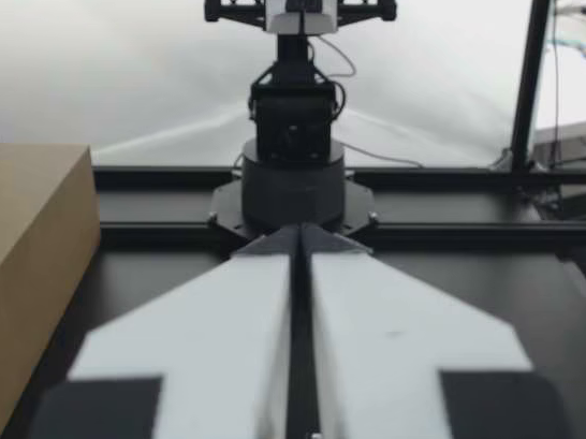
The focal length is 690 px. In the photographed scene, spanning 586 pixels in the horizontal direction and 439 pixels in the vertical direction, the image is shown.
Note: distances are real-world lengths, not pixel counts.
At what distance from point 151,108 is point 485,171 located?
0.495 meters

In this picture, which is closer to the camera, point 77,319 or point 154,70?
point 77,319

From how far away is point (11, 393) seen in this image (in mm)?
557

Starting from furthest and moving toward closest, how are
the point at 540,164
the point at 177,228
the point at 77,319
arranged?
the point at 540,164 > the point at 177,228 > the point at 77,319

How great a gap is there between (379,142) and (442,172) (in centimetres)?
12.9

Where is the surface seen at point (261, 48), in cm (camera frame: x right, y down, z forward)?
(-4.8, -25.9, 103.7)

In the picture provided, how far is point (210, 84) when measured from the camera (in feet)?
3.426

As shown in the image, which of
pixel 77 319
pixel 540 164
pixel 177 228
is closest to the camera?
pixel 77 319

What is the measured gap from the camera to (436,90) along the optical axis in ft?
3.229

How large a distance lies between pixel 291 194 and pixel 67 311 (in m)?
0.266

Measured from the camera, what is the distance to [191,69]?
101.9cm

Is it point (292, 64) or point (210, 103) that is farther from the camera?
point (210, 103)

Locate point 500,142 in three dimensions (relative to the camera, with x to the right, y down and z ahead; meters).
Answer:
(0.299, -0.112, 0.978)

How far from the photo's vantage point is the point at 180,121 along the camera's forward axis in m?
1.052

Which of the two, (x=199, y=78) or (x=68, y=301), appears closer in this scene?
(x=68, y=301)

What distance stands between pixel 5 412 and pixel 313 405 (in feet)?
0.802

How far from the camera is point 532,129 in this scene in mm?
940

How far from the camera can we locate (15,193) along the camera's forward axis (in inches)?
24.75

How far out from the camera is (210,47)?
39.76 inches

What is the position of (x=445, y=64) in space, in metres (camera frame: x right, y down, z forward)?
(0.216, -0.219, 0.959)

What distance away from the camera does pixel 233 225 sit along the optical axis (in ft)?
2.593

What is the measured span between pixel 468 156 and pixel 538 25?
21.4cm

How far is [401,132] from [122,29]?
1.410 ft
